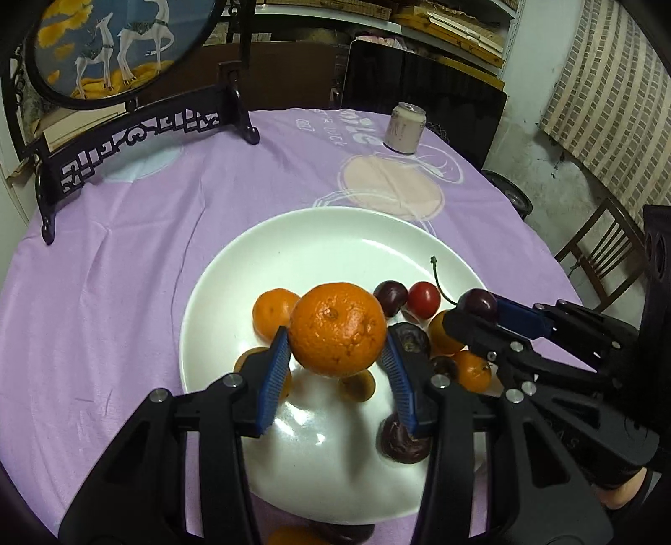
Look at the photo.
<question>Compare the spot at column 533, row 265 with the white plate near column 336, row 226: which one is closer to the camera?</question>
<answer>the white plate near column 336, row 226</answer>
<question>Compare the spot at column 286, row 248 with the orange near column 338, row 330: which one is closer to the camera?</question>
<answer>the orange near column 338, row 330</answer>
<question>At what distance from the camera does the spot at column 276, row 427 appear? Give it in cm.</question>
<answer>14.1 centimeters</answer>
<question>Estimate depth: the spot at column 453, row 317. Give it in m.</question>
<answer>0.132 meters</answer>
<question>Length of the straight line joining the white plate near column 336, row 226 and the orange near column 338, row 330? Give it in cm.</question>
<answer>15.4 centimeters</answer>
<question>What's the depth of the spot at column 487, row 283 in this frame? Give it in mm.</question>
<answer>263 millimeters</answer>
